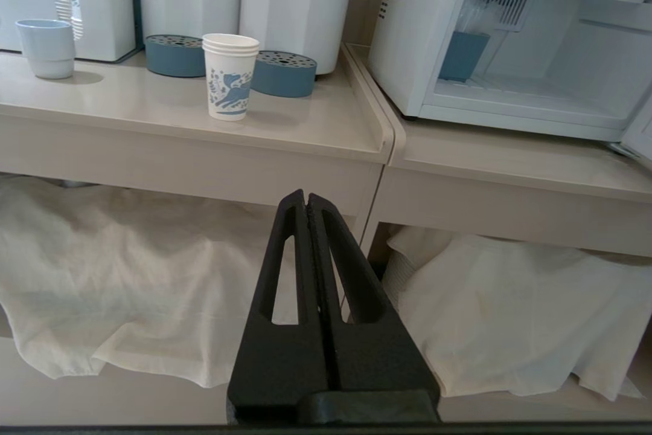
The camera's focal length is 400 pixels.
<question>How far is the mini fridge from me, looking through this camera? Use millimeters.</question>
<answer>585</answer>
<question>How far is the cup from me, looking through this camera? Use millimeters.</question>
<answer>504</answer>
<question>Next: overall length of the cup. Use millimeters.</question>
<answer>114</answer>
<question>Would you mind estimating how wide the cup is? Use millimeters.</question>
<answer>60</answer>
